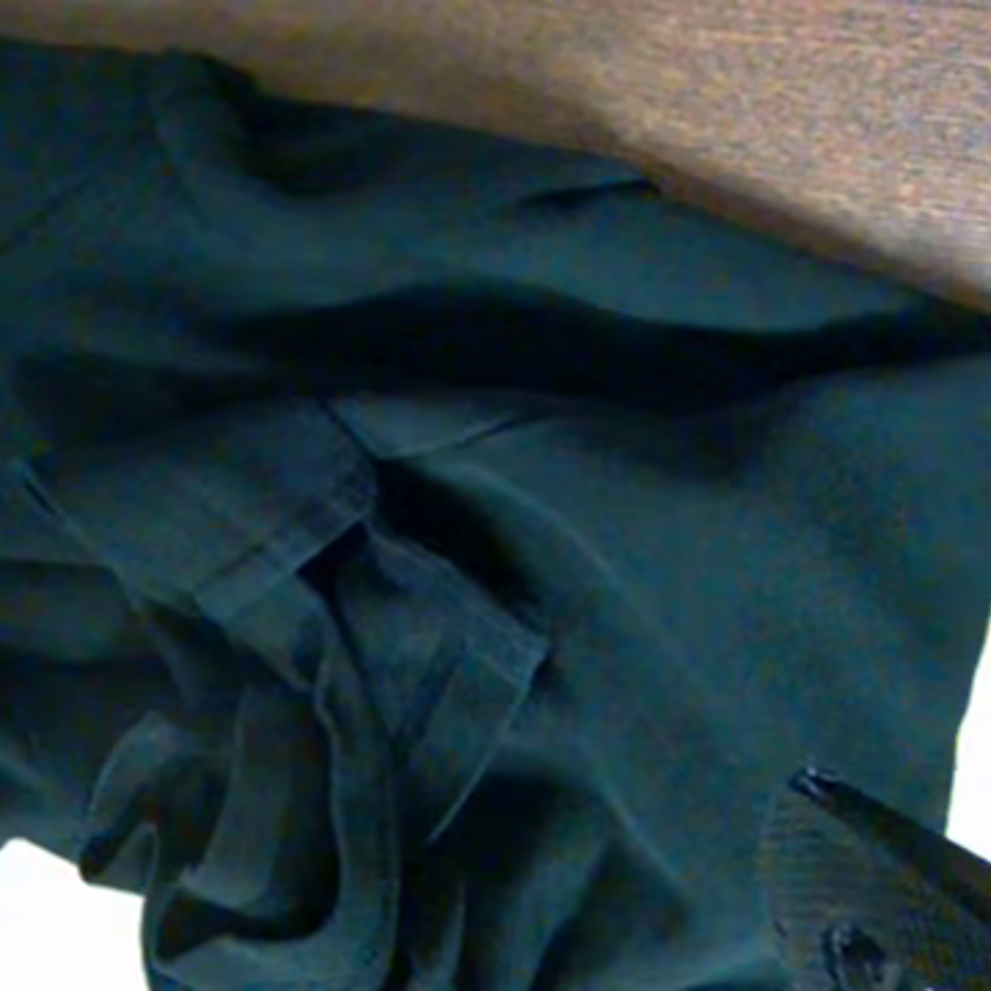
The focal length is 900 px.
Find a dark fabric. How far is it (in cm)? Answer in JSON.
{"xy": [191, 452], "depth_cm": 18.1}
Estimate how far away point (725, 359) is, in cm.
17.2
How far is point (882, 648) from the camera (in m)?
0.164
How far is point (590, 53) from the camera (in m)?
0.166
